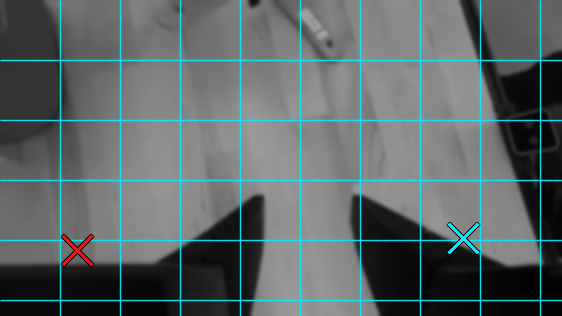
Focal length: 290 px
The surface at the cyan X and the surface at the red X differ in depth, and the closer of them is the surface at the red X.
